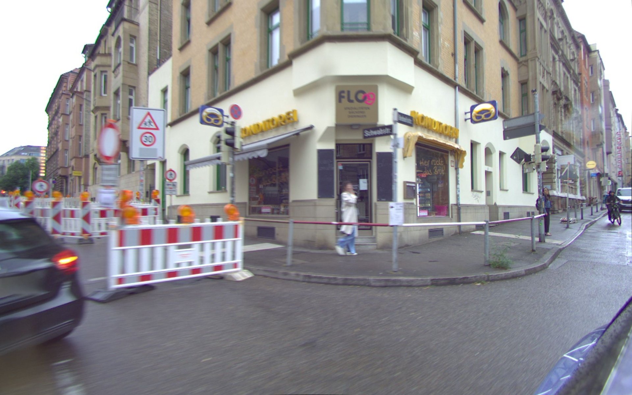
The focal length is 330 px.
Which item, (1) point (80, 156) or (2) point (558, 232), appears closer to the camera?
(2) point (558, 232)

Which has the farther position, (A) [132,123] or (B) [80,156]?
(B) [80,156]

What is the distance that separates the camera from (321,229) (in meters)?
8.77

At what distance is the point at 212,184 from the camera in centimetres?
1361

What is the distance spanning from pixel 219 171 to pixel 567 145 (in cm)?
2705

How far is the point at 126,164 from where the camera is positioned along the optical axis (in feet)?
75.5

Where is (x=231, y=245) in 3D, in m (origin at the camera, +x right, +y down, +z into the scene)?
(-2.32, 1.43, 9.46)

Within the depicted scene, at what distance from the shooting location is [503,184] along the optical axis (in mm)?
15768

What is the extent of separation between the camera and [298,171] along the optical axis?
9532mm

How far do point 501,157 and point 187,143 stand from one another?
15.0 m

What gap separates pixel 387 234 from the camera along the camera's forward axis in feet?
28.5

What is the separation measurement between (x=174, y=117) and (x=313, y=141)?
10617mm

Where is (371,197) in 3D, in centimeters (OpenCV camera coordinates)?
(167, 11, 913)

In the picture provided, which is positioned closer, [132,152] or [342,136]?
[342,136]

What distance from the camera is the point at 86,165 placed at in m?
35.5

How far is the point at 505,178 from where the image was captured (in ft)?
51.6

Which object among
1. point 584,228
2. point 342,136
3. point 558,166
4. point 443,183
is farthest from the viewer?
point 558,166

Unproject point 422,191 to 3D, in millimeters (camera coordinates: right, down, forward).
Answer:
(4129, -80, 12139)

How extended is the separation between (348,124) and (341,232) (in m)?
2.95

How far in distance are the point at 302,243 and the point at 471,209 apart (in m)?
6.88

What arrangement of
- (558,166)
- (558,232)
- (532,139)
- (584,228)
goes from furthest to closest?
(558,166) > (532,139) > (584,228) > (558,232)

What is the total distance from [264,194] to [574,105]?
30.3 m

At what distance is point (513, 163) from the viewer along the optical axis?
53.3ft
